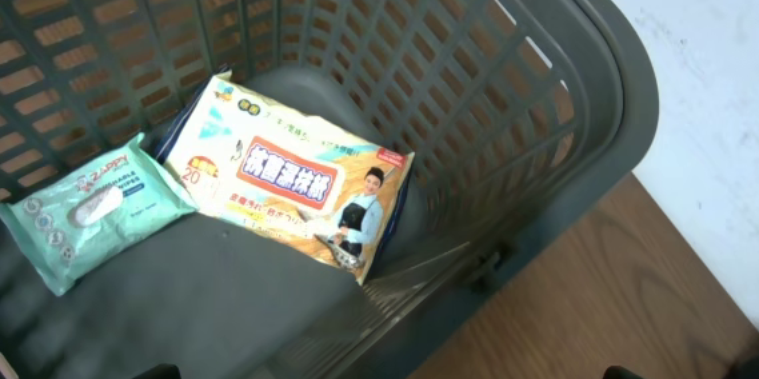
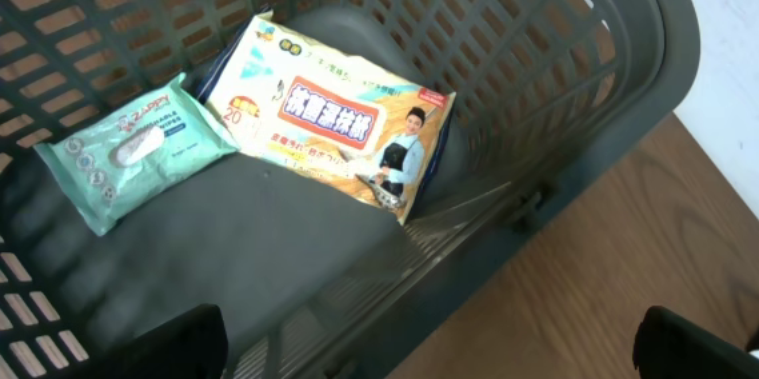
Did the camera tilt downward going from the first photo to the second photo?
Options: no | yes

yes

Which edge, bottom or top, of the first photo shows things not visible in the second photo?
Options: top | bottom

top

